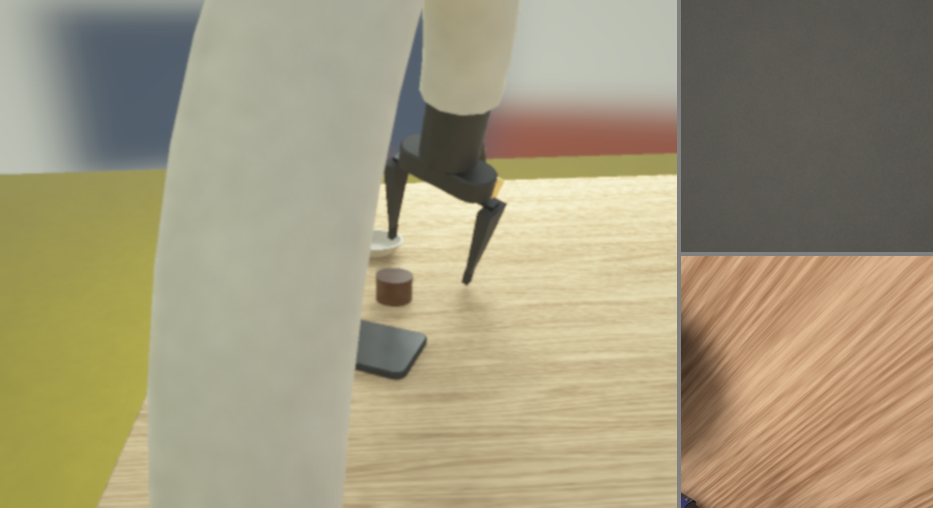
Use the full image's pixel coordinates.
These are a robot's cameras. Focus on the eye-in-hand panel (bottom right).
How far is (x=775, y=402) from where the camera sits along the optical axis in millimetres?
125

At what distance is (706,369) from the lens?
0.437ft

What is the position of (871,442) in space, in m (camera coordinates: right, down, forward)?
(0.025, 0.024, 0.114)

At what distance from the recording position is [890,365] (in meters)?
0.104

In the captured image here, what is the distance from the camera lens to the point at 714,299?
0.401ft

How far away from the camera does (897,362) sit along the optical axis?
0.337ft

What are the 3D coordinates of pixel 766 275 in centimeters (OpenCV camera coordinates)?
(-1.5, -3.9, 11.2)

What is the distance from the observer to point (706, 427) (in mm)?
142

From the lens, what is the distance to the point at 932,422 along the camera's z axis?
0.104 metres

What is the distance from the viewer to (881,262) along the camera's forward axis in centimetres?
9.6

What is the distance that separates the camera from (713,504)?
0.509 feet

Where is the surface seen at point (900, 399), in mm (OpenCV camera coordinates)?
(34, 6, 106)
